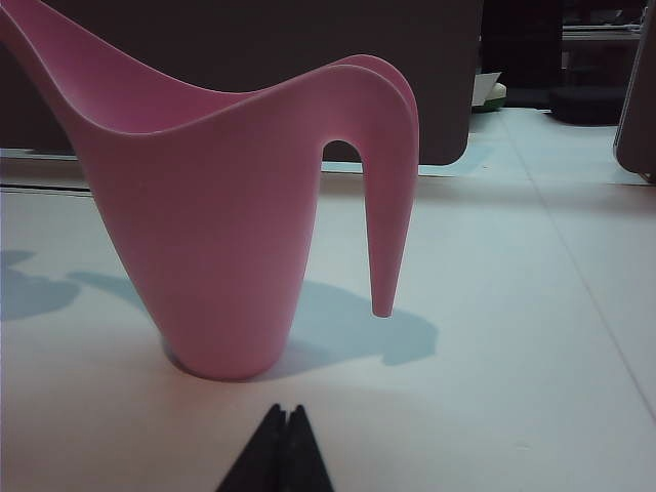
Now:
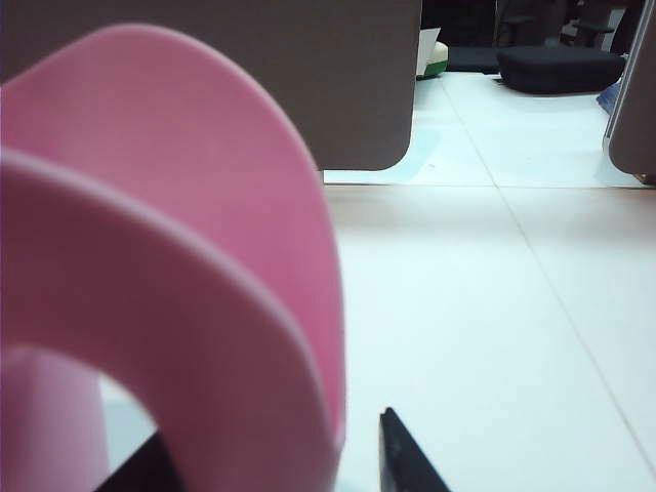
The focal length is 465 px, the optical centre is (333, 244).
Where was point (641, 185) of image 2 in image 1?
[645, 183]
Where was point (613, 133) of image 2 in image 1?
[619, 142]
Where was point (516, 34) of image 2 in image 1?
[581, 81]
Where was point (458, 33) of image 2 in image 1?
[524, 80]
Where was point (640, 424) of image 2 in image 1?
[598, 291]
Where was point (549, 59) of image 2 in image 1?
[590, 96]
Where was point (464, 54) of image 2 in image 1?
[521, 94]
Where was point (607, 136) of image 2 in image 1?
[615, 144]
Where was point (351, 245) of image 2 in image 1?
[422, 207]
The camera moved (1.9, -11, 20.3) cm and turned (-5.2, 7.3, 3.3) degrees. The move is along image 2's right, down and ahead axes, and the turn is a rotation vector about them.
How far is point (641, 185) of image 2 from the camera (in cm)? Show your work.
Match in image 1: (645, 183)
Lens distortion: small
With the camera's turn undone = (645, 183) rotated by (5.2, -7.3, -3.3) degrees = (565, 130)
Shift in x = 565 - 641 = -76 px
Pixels from centre = 565 - 333 = 232 px
Depth = (focal length * move right - pixels from centre * move ahead) / shift = (465 * 1.9 - 232 * 20.3) / (-76) = (883.5 - 4709.6) / (-76) = -3826.1 / (-76) = 50.3 cm
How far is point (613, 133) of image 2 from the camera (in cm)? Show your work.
Match in image 1: (619, 142)
Lens distortion: small
With the camera's turn undone = (619, 142) rotated by (5.2, -7.3, -3.3) degrees = (542, 91)
Shift in x = 542 - 613 = -71 px
Pixels from centre = 542 - 333 = 209 px
Depth = (focal length * move right - pixels from centre * move ahead) / shift = (465 * 1.9 - 209 * 20.3) / (-71) = (883.5 - 4242.7) / (-71) = -3359.2 / (-71) = 47.3 cm
